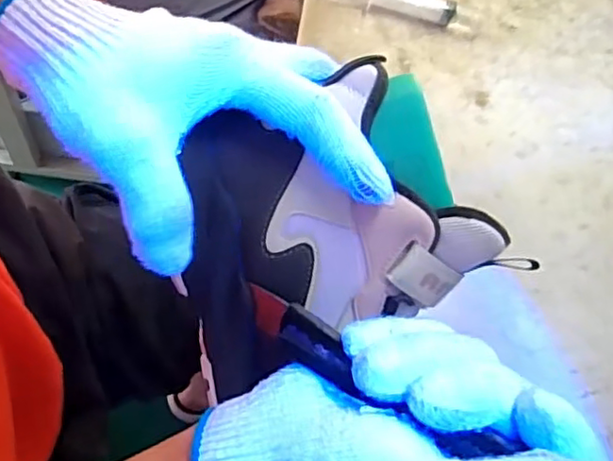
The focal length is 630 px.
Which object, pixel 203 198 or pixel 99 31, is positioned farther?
pixel 203 198

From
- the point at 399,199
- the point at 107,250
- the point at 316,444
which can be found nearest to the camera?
the point at 316,444

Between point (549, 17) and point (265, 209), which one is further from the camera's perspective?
point (549, 17)

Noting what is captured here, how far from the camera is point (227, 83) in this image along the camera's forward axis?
268mm

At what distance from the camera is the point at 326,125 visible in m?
0.276

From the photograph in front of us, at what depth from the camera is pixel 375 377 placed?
0.254 meters

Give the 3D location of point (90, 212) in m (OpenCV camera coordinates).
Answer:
(-0.208, -0.017, 0.580)

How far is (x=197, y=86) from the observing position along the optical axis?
0.266 meters

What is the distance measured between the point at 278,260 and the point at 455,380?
9.3 centimetres

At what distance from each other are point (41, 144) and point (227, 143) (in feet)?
2.982

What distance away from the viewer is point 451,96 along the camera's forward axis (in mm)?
538

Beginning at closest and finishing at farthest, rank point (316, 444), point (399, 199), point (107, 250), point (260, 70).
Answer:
point (316, 444), point (260, 70), point (399, 199), point (107, 250)

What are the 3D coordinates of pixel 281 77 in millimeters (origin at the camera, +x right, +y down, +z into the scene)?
(-11, -67, 274)

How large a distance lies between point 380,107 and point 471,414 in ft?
0.462

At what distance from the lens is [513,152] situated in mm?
520

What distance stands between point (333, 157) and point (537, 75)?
0.345 metres

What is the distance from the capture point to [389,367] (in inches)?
9.97

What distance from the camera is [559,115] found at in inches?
21.46

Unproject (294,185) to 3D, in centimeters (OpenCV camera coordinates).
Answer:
(-0.6, -2.1, 29.6)

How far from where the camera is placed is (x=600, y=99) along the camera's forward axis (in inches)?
21.95

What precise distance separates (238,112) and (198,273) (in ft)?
0.257

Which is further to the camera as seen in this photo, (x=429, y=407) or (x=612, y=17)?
(x=612, y=17)

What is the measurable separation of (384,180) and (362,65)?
2.41 inches
